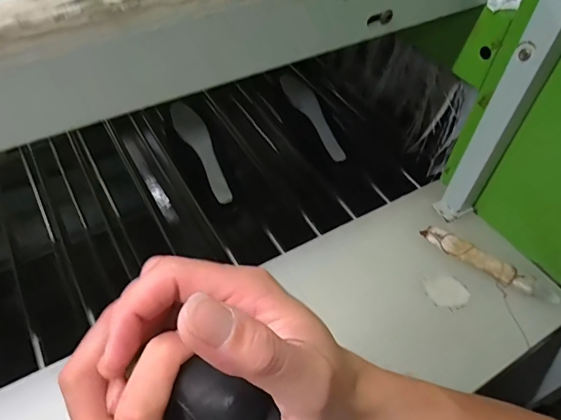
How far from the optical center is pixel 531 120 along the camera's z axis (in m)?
0.536

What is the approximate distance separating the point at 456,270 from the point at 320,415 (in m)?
0.389

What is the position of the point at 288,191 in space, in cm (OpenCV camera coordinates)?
(1.2, -2.9, 66.1)

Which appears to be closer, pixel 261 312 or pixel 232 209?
pixel 261 312

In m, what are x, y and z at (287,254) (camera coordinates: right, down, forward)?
(0.010, 0.062, 0.607)

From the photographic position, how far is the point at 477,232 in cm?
57.9

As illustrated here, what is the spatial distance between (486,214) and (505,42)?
0.323 metres

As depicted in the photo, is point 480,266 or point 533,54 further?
point 480,266

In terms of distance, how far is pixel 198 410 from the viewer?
196 mm

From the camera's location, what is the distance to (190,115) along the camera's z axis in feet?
2.235

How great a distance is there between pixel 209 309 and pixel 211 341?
1.2 cm

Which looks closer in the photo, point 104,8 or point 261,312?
point 261,312

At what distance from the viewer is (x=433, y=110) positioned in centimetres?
61.6

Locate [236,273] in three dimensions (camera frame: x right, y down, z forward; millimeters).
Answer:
(-22, 32, 220)

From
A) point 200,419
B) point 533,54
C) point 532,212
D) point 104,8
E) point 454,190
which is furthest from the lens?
point 532,212

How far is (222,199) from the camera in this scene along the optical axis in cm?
62.3

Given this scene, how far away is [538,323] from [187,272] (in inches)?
17.46

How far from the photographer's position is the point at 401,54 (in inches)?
24.68

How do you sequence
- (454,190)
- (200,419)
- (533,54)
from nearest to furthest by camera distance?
(200,419)
(533,54)
(454,190)

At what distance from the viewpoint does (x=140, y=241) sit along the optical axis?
86.4cm

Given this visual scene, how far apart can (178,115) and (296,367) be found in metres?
0.567

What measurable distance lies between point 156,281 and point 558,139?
517 mm

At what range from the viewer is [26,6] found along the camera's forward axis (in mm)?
264
